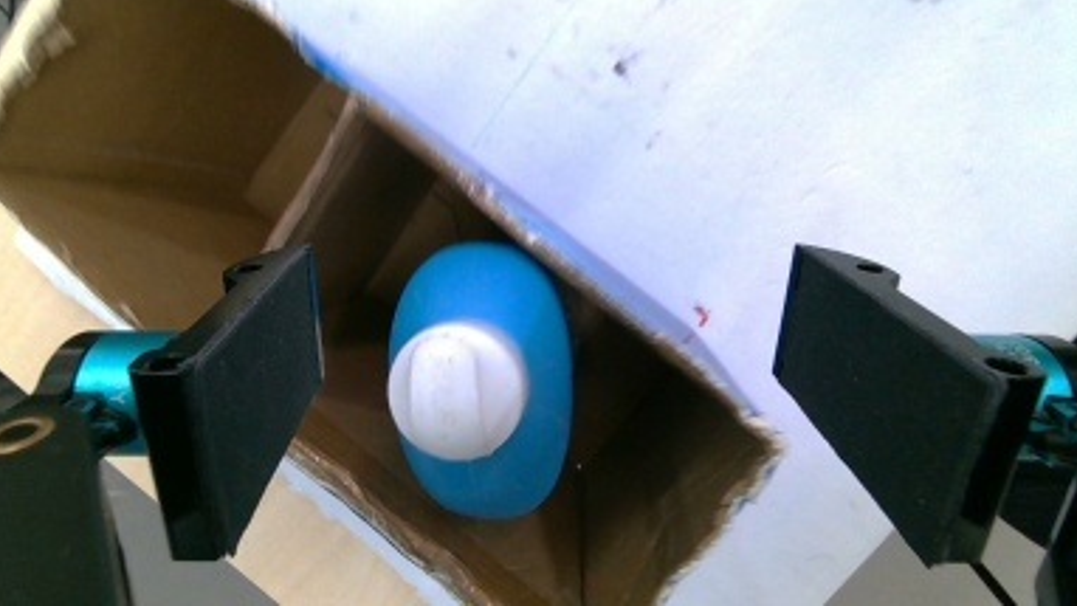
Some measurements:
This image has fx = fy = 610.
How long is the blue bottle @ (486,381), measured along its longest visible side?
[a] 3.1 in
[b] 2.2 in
a
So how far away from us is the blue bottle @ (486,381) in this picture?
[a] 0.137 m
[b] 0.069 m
a
